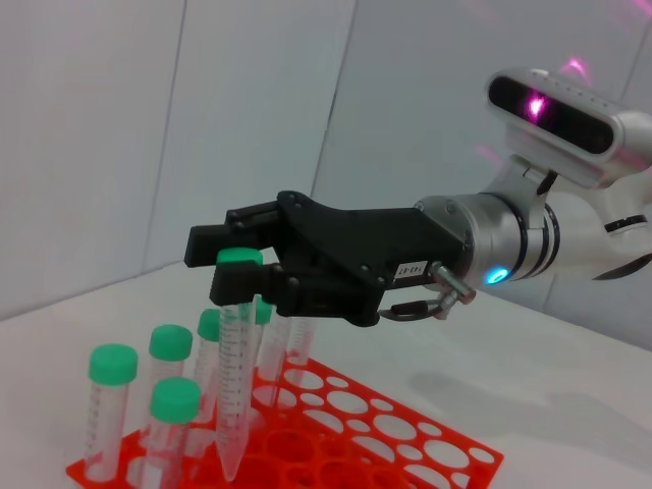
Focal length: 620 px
Question: Give me the depth of the test tube located at (235, 376). In inches, please. Leave out the unit.
Answer: 11.4

Question: What's the camera's distance to the spot at (394, 44)? In inches, please. Leave out the unit.
Answer: 37.0

Question: Depth comparison between the spot at (145, 286) and the spot at (33, 87): which is farther?
Answer: spot at (145, 286)

Question: At what distance from the camera does the spot at (612, 389) appear? In inches, please. Leave out the unit.
Answer: 27.5

Question: Tell me the depth offset from the spot at (96, 69) to the spot at (341, 325). In inches, please. Leave out the unit.
Answer: 6.1

Question: Tell me how far into the scene the spot at (263, 328) sits, measured from the camera. In inches, please. Leave out the unit.
Answer: 15.4

Question: Give the 3D distance separating the spot at (394, 44) and the test tube located at (235, 376). In inches, please. Leave out the unit.
Answer: 29.9

